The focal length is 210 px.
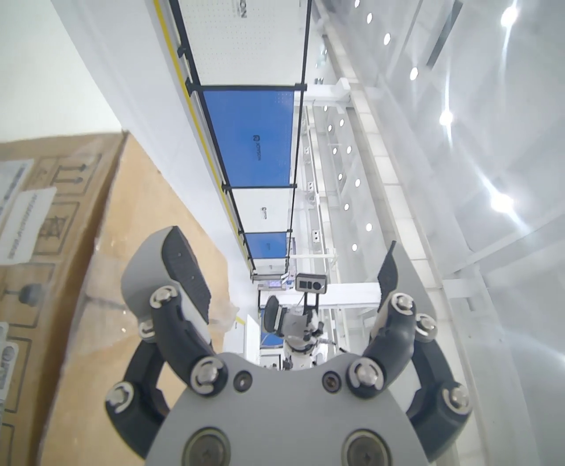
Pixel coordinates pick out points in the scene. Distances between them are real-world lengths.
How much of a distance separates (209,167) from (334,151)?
868.4 cm

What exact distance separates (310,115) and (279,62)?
955.8 centimetres

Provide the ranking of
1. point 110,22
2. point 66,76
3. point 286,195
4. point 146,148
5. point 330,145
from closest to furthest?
point 66,76, point 110,22, point 146,148, point 286,195, point 330,145

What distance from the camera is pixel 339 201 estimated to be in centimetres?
963.5

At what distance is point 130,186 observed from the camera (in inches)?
5.86

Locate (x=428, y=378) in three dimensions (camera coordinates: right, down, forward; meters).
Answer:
(0.048, 0.050, 0.069)

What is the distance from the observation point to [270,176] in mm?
3173

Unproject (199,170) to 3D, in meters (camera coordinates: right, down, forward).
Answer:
(-1.027, -0.731, 2.430)

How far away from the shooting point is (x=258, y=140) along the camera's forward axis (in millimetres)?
2638

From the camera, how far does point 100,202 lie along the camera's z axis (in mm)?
125

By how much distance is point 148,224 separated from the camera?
0.168m

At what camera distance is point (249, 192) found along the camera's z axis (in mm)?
3477

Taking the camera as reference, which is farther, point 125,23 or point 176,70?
point 176,70

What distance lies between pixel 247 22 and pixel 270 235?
11.839 feet

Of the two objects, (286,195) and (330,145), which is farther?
(330,145)

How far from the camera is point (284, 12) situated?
1.583 m

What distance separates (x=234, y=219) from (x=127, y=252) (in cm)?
411.0

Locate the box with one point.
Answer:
(66, 221)
